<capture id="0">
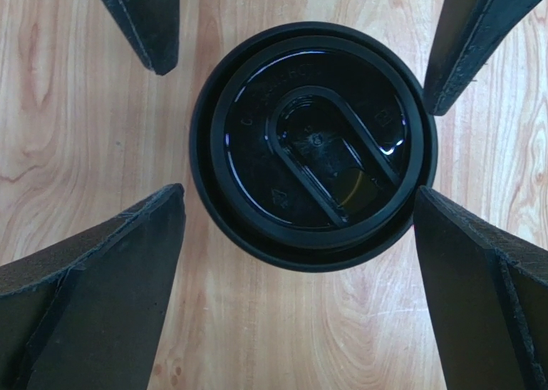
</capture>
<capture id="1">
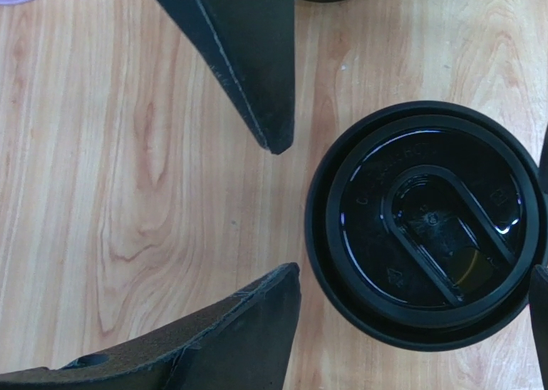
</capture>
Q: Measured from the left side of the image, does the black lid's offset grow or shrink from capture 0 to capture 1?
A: grow
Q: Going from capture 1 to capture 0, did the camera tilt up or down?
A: down
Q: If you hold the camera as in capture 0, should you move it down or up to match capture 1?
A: up
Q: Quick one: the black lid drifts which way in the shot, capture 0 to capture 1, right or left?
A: right
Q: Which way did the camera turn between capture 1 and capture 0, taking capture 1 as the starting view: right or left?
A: right
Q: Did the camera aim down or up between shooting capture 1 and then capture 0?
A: down
